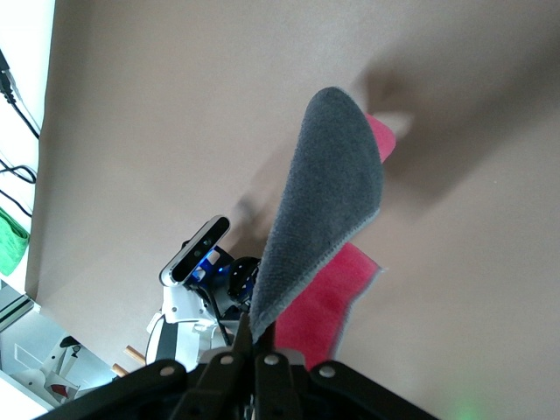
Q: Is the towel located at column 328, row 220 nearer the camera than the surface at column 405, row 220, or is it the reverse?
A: the towel located at column 328, row 220
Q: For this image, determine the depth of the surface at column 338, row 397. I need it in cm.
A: approx. 9.9 cm
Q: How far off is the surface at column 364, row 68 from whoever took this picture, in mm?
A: approx. 358 mm
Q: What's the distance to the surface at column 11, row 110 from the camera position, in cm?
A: approx. 61.2 cm
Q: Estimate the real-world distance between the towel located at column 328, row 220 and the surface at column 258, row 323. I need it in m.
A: approx. 0.057 m
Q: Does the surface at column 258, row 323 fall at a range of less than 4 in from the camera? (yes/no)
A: no
